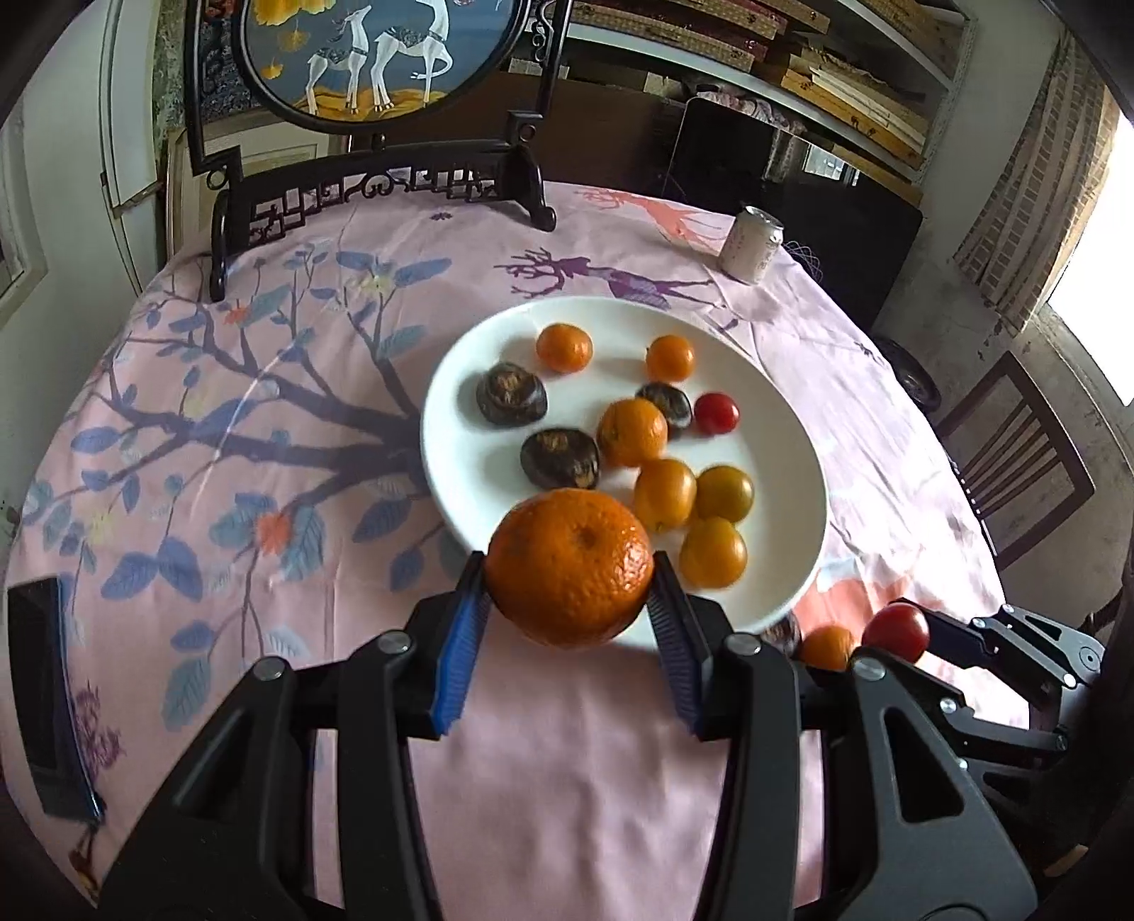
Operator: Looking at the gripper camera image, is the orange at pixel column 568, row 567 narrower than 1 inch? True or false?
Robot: false
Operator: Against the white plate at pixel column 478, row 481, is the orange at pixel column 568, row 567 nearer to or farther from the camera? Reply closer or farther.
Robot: closer
